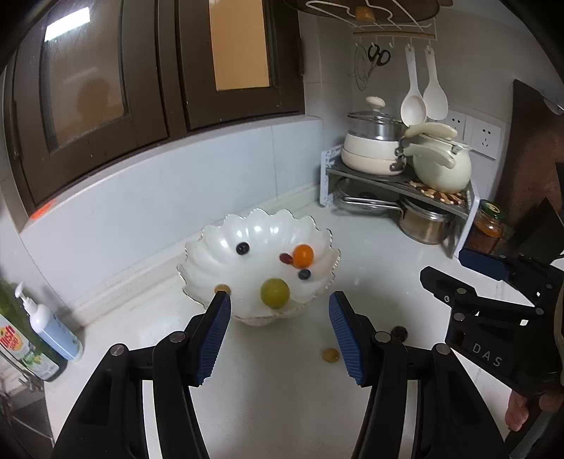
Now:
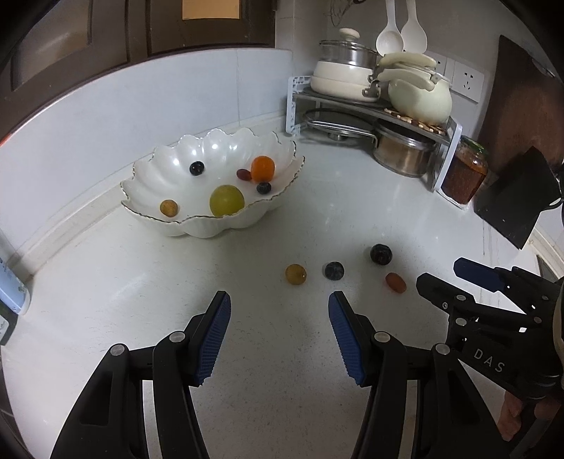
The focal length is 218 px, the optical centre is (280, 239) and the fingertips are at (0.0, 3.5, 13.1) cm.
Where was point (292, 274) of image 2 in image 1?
[329, 356]
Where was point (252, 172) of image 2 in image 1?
[294, 259]
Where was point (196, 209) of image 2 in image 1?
[247, 293]
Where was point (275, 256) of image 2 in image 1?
[314, 341]
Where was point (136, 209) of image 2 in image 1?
[193, 293]
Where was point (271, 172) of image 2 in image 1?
[311, 260]
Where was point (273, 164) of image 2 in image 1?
[312, 251]
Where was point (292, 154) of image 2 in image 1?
[328, 243]
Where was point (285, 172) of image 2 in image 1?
[323, 259]
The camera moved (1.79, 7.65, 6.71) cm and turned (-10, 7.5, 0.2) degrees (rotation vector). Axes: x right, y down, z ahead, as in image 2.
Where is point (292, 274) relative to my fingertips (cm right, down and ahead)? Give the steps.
In image 1: (329, 356)
Lens distortion: too large to triangulate
Depth by eye ≈ 23.1 cm
Right of the camera = (x - centre x) × depth / focal length = (292 - 280) × 23.1 / 218 = 1.3 cm
Down from the camera = (y - centre y) × depth / focal length = (274 - 239) × 23.1 / 218 = 3.7 cm
Offset = (right, down, depth) - fingertips = (1.3, 3.7, 23.1) - (0.0, 3.5, 13.1) = (1.3, 0.2, 10.0) cm
Between the fingers? no
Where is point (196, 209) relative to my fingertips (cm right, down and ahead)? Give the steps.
In image 1: (247, 293)
Lens distortion: too large to triangulate
Depth by eye ≈ 31.8 cm
Right of the camera ≈ -12.9 cm
Down from the camera ≈ -4.6 cm
Offset = (right, down, depth) - fingertips = (-12.9, -4.6, 31.8) - (0.0, 3.5, 13.1) = (-12.9, -8.1, 18.7) cm
Between the fingers? no
